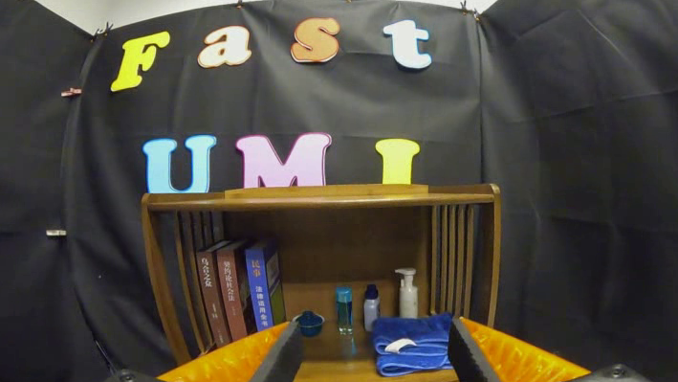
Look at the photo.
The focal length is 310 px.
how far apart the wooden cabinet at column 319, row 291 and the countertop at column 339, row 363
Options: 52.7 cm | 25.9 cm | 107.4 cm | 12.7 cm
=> 25.9 cm
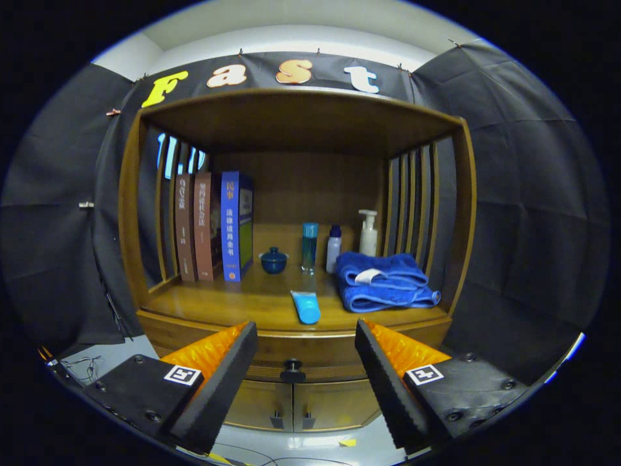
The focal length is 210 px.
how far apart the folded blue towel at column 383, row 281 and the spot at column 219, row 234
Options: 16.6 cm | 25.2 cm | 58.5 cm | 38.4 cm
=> 38.4 cm
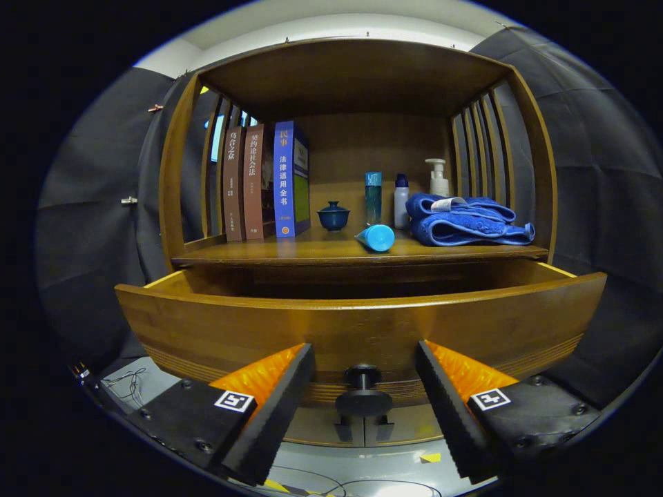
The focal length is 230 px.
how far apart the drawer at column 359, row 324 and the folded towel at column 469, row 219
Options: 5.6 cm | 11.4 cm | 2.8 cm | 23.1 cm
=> 23.1 cm
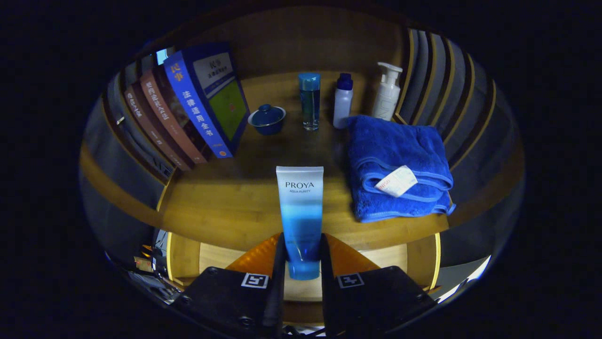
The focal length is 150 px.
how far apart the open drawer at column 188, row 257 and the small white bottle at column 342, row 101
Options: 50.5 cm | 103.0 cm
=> 50.5 cm
